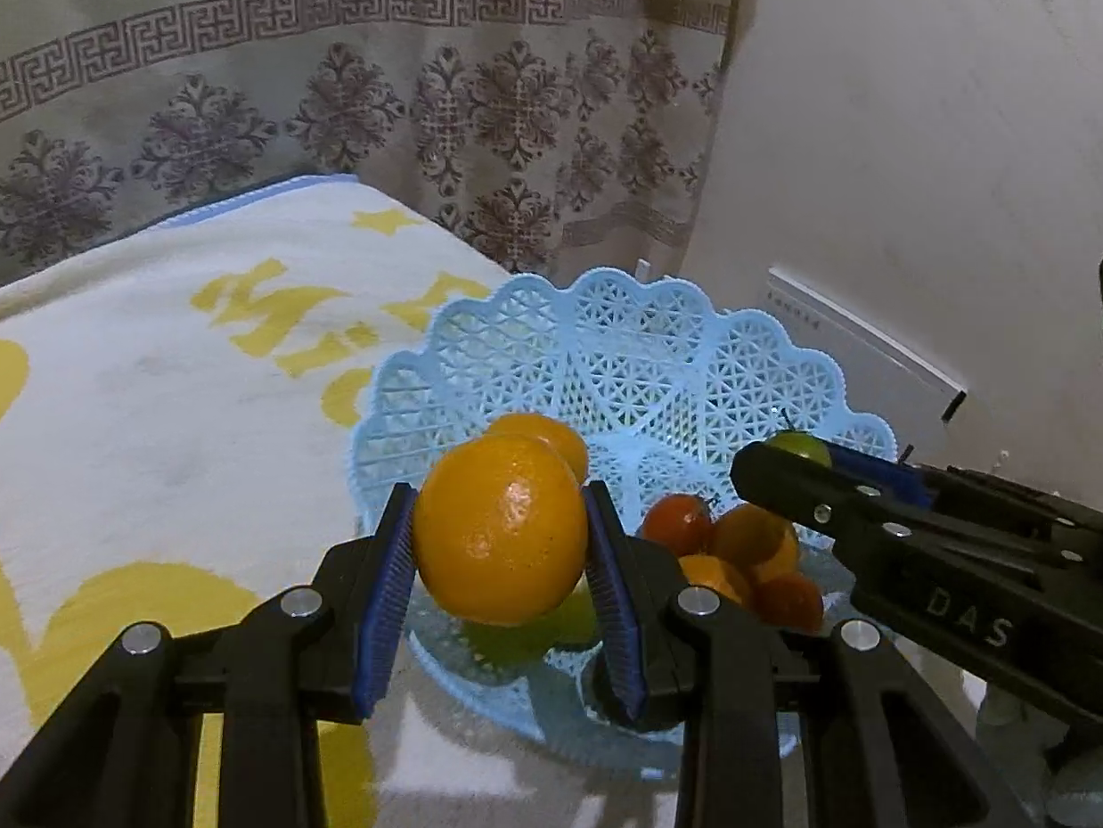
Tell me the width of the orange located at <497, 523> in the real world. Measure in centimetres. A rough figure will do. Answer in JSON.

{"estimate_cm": 3}

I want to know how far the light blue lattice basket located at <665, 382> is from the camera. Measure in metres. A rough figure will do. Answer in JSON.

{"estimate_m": 0.26}

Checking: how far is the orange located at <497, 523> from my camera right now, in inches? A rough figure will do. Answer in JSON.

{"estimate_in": 4}

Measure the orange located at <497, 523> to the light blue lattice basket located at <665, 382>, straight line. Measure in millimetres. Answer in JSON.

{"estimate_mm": 183}

